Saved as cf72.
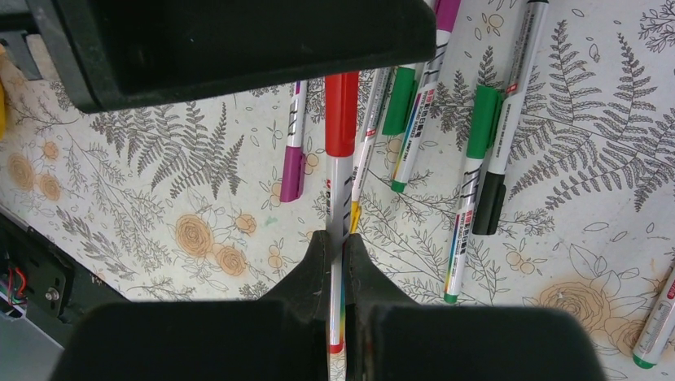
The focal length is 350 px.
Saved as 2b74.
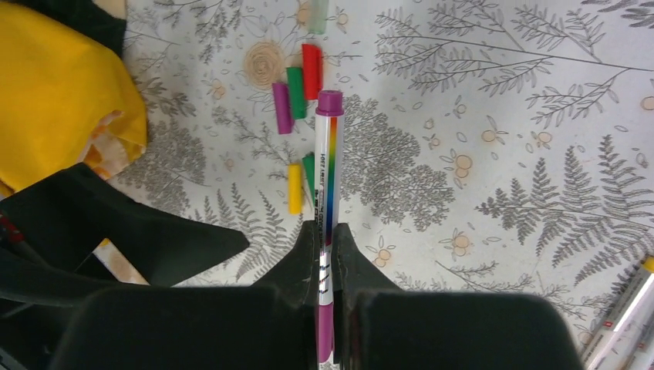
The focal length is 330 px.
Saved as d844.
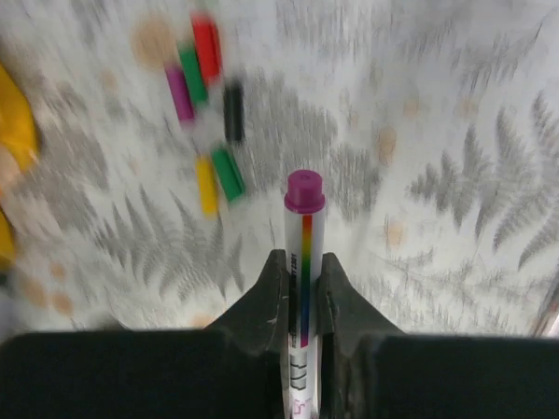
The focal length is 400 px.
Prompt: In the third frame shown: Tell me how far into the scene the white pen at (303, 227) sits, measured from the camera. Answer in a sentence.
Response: The white pen at (303, 227) has a depth from the camera of 10.5 centimeters.

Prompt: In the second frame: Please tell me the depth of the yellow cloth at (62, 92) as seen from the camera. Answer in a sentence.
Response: In camera coordinates, the yellow cloth at (62, 92) has a depth of 29.4 centimeters.

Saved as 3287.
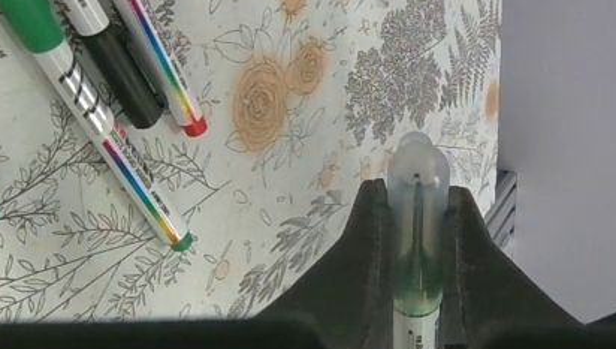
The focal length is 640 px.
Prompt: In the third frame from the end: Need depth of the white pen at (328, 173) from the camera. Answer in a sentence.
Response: From the look of it, the white pen at (328, 173) is 12.1 centimeters from the camera.

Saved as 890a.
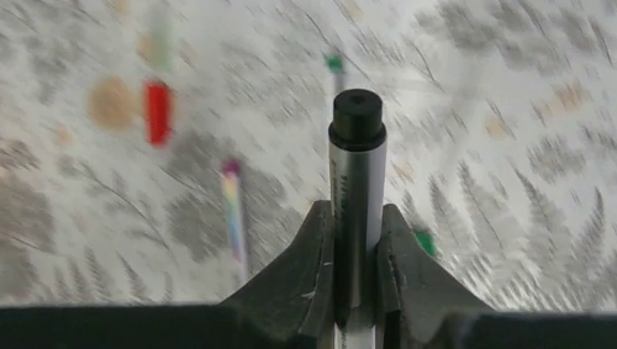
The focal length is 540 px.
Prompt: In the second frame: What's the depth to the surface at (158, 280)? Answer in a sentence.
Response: In camera coordinates, the surface at (158, 280) has a depth of 23.2 centimeters.

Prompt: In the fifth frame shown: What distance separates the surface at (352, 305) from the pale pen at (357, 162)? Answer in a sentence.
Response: The real-world distance between the surface at (352, 305) and the pale pen at (357, 162) is approximately 4.3 centimeters.

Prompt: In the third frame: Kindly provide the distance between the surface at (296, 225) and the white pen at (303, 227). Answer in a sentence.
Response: The estimated distance from the white pen at (303, 227) to the surface at (296, 225) is 0.2 centimeters.

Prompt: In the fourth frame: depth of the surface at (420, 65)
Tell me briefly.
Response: The depth of the surface at (420, 65) is 45.6 centimeters.

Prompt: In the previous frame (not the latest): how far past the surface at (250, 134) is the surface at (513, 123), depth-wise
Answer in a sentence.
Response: The additional distance from the camera to the surface at (513, 123), beyond the surface at (250, 134), is 39.7 centimeters.

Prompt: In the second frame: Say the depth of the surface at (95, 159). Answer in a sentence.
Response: The z-distance from the camera to the surface at (95, 159) is 32.3 centimeters.

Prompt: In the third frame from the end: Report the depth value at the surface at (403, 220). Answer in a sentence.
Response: The photo places the surface at (403, 220) at a depth of 25.7 centimeters.

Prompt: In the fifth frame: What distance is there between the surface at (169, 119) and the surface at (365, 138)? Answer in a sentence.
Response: The Euclidean distance from the surface at (169, 119) to the surface at (365, 138) measures 28.9 centimeters.

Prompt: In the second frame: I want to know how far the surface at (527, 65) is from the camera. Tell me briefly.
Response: The depth at the surface at (527, 65) is 21.3 centimeters.

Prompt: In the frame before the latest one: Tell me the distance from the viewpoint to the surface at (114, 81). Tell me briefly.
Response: The surface at (114, 81) is at a depth of 22.8 centimeters.

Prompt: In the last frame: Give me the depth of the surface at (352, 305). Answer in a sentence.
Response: From the look of it, the surface at (352, 305) is 13.0 centimeters from the camera.

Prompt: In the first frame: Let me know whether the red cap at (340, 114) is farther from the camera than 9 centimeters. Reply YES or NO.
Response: YES

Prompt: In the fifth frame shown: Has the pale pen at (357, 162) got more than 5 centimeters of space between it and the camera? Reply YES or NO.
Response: YES

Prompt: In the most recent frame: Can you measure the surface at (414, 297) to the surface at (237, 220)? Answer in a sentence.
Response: The actual distance between the surface at (414, 297) and the surface at (237, 220) is close to 28.4 centimeters.

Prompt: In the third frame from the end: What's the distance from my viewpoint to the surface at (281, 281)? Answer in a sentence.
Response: In camera coordinates, the surface at (281, 281) has a depth of 10.9 centimeters.

